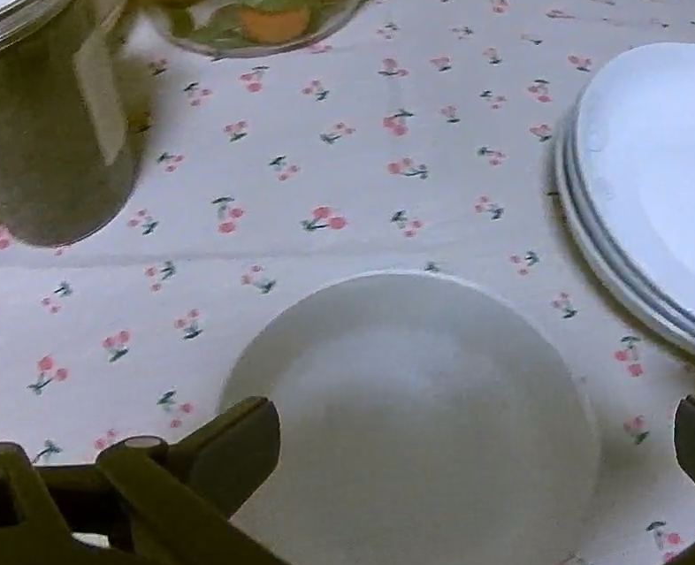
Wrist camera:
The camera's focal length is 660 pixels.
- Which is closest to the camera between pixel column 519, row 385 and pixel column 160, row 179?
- For pixel column 519, row 385 versus pixel column 160, row 179, closer to the camera is pixel column 519, row 385.
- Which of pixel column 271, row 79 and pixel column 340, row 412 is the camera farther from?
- Of the pair pixel column 271, row 79 and pixel column 340, row 412, the one farther out is pixel column 271, row 79.
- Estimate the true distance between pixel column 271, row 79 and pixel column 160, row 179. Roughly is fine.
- The distance separating pixel column 271, row 79 and pixel column 160, row 179 is roughly 0.08 m.
